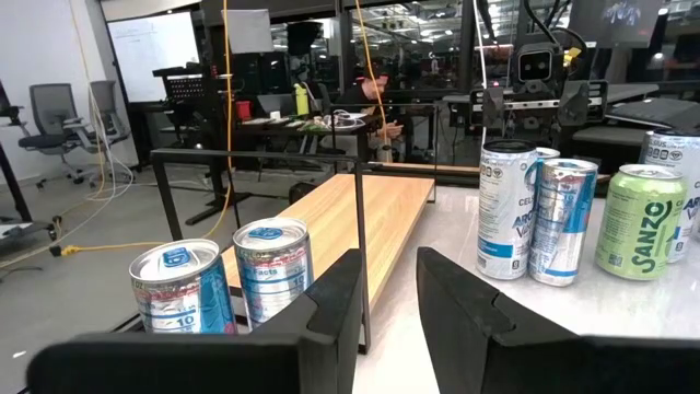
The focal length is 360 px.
[request] Find the depth of the silver can at (270, 241).
1. 15.3 cm 2. 23.9 cm 3. 9.9 cm 4. 6.3 cm
[reply] 2
[request] Determine the length of the green can at (648, 190).
1. 12.9 cm 2. 18.9 cm
[reply] 1
[request] How far into the scene is the green can at (648, 190), counting from the camera?
1. 64.7 cm 2. 20.6 cm 3. 36.6 cm 4. 114.6 cm
[reply] 3
